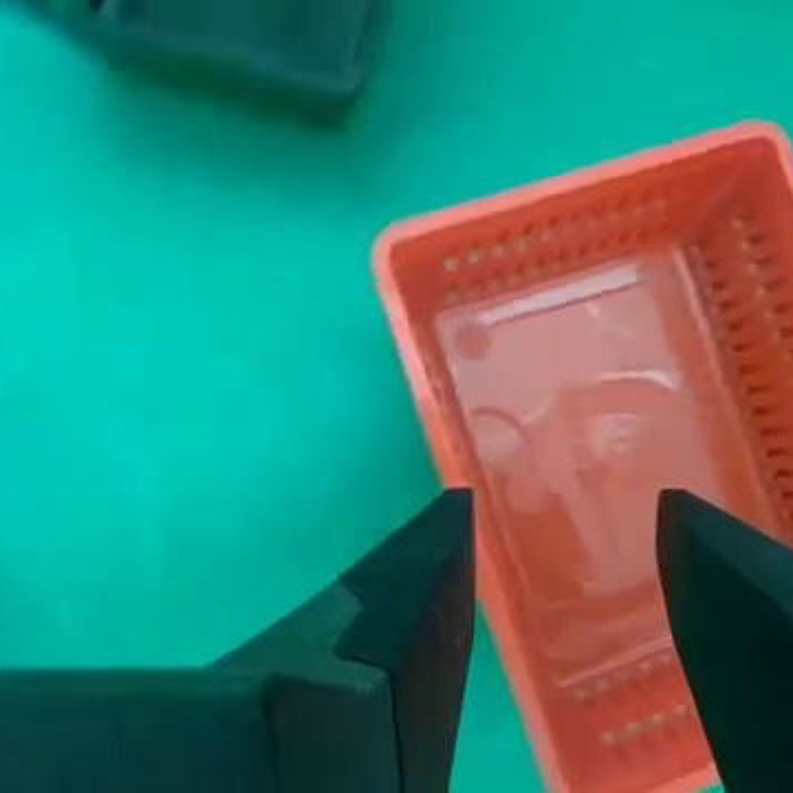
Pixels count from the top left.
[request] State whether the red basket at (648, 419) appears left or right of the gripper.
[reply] right
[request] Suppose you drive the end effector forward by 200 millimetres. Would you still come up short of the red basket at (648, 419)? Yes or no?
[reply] no
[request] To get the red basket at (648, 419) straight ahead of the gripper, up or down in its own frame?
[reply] down
